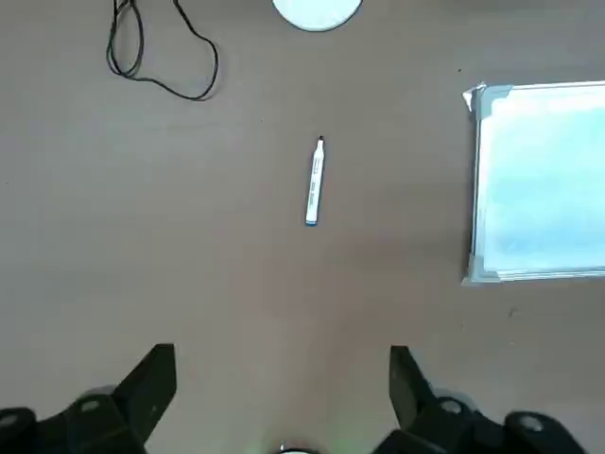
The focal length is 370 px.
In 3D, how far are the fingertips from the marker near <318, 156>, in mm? Roughly 435 mm.
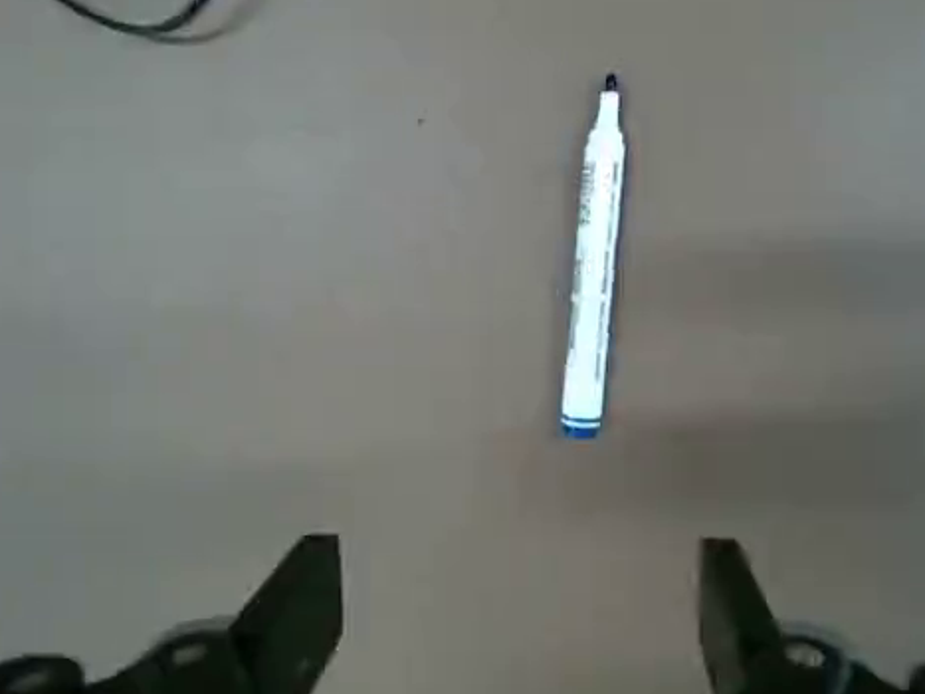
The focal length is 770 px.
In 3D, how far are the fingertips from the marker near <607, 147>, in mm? Roughly 176 mm.
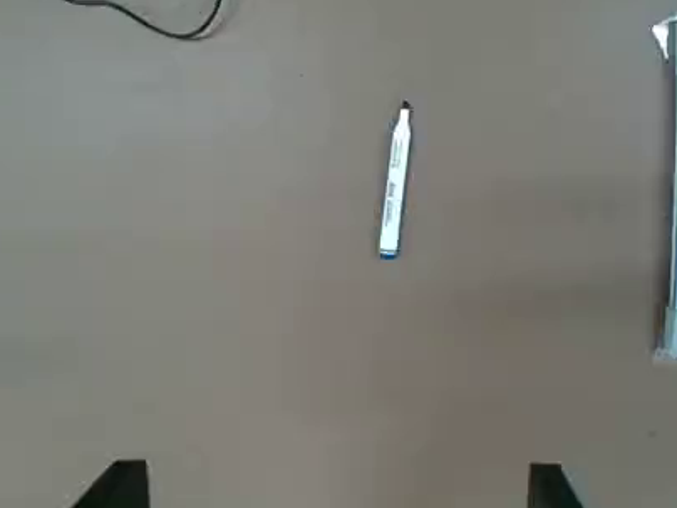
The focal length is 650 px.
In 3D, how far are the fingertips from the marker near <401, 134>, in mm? Roughly 441 mm.
